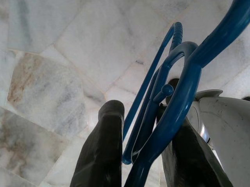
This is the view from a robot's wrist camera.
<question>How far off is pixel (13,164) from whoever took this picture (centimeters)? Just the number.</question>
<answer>82.8</answer>
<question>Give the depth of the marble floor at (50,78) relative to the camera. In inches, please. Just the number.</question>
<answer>28.6</answer>
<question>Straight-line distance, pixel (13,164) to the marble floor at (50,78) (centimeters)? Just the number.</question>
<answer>52.4</answer>
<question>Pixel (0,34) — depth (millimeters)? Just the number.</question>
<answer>744</answer>
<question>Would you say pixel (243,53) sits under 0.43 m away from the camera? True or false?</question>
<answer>False</answer>
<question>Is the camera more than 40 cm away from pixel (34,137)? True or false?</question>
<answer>True</answer>
